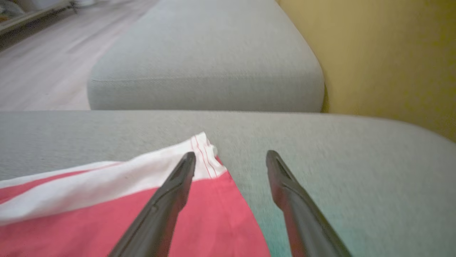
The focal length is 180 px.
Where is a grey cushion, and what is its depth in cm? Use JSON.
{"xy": [211, 54], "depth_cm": 38.4}
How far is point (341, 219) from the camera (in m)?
0.137
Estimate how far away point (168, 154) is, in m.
0.172
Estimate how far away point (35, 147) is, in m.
0.192
